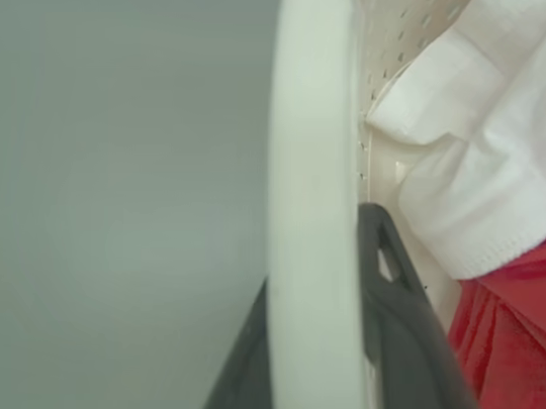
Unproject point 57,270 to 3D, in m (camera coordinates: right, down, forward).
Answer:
(-0.101, 0.031, 0.245)

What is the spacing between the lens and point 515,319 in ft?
0.47

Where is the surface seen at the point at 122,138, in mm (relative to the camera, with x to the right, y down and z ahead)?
(-72, -32, 250)

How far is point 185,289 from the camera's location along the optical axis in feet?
0.79

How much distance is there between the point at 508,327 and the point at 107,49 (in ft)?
0.72

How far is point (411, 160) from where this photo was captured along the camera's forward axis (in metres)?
0.18

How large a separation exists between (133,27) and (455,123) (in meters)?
0.17

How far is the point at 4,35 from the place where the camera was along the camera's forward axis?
0.840 feet

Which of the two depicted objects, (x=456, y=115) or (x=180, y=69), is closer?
(x=456, y=115)

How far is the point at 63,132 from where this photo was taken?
0.825 ft

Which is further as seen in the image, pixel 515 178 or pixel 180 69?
pixel 180 69

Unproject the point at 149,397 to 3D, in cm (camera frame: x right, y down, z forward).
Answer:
(-5.7, 9.1, 23.7)

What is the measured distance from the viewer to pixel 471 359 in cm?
15.4

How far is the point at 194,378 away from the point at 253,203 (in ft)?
0.28

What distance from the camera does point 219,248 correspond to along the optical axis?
0.786 feet

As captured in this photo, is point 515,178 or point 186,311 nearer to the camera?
point 515,178

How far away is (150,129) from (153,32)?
0.05m

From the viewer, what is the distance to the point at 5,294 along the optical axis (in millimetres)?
246

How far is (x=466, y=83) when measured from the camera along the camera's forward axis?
16.4 centimetres

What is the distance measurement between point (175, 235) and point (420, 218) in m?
0.13
